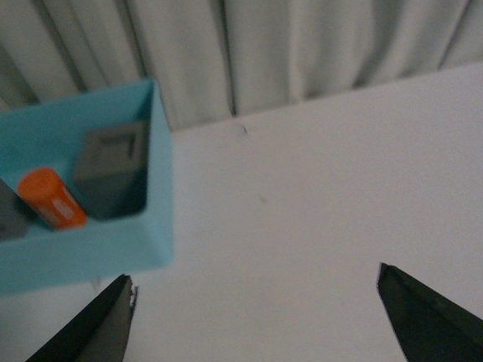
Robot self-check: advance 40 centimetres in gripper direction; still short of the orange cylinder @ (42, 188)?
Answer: no
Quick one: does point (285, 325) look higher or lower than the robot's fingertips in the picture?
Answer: lower
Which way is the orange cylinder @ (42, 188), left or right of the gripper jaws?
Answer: left
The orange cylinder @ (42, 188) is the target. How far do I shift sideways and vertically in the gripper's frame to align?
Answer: left by 19.9 centimetres, down by 10.0 centimetres
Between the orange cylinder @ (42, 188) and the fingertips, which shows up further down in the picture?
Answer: the fingertips
